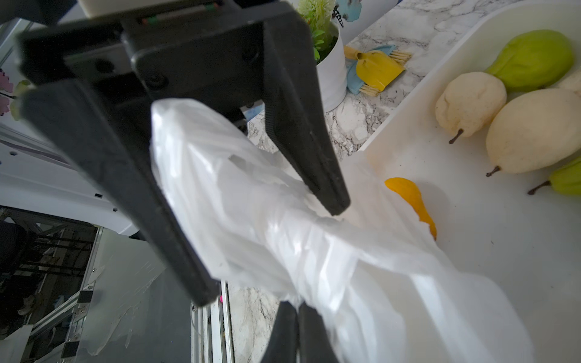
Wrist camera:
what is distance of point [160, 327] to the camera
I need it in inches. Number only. 16.6
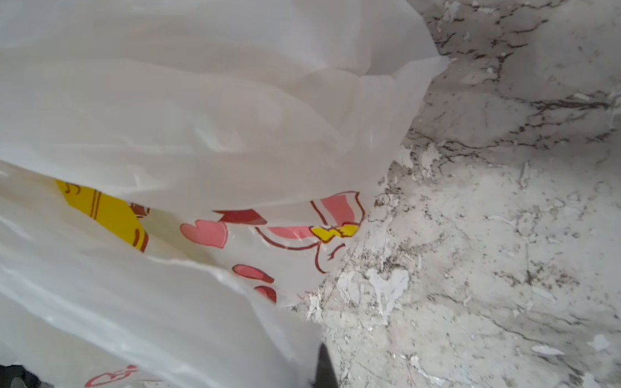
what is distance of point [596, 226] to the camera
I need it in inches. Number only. 7.3
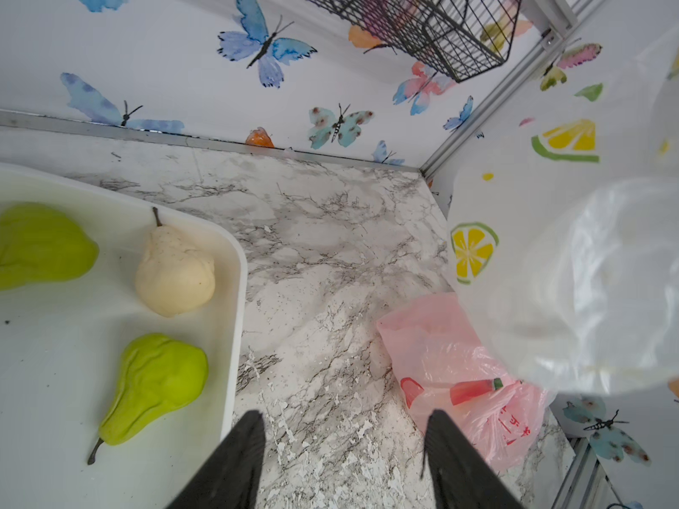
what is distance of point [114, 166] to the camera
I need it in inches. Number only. 14.4
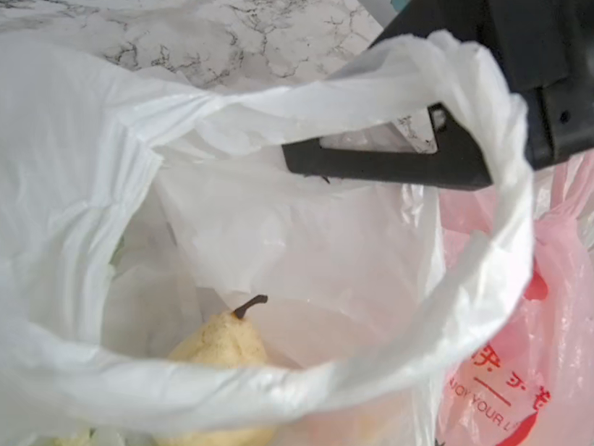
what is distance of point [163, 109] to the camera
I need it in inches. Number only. 6.3
